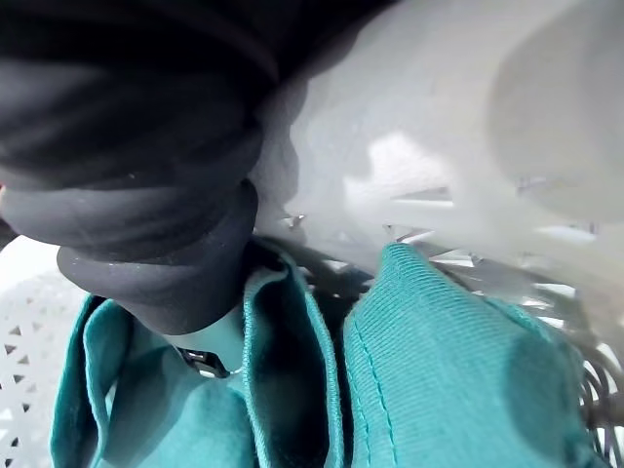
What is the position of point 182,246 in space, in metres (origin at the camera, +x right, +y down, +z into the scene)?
(-0.024, 0.000, 0.059)

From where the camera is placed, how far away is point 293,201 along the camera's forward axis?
7.3cm

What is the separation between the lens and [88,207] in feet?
0.160

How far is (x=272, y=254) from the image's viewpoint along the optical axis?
0.261ft

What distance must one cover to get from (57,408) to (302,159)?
11.2 cm

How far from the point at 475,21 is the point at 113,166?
0.058 meters

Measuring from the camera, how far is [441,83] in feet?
0.160

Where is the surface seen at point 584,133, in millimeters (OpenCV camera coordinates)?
(45, -18, 47)

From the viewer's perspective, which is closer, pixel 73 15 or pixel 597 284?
pixel 73 15

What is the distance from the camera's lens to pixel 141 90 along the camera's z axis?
0.041 metres

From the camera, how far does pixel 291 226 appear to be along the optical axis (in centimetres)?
7.9

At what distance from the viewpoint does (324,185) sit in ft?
0.217

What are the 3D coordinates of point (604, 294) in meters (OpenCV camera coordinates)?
(0.059, 0.010, 0.057)

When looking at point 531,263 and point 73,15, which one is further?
point 531,263

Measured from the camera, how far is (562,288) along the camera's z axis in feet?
0.200

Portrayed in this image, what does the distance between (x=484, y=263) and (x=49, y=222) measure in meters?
0.085

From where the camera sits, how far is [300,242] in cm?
8.2

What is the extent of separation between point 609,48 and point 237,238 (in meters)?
0.067

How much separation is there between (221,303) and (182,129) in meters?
0.043
